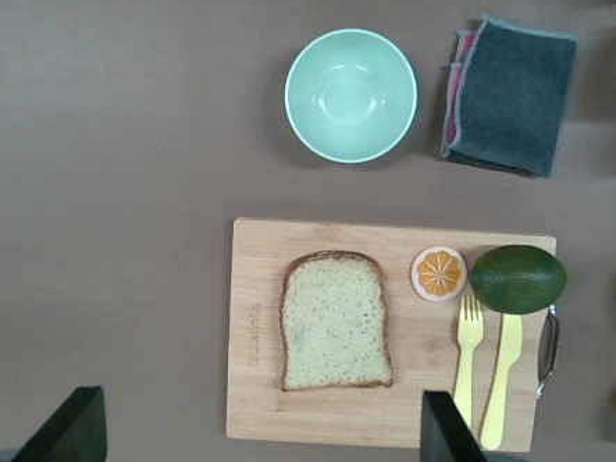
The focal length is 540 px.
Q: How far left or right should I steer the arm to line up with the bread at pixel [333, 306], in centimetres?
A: right 4.4
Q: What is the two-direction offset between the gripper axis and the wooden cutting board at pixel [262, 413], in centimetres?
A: left 3.0 / down 20.6
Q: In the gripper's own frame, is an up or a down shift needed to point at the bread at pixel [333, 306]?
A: down
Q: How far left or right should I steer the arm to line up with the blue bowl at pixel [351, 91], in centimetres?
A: right 6.1
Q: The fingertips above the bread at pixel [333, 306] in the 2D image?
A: no
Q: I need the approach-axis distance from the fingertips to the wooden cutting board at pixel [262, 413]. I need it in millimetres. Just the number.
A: 388
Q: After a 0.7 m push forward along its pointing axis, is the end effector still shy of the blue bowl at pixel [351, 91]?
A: no
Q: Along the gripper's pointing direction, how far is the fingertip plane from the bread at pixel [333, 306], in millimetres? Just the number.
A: 382
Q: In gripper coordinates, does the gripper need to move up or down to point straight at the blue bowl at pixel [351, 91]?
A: up
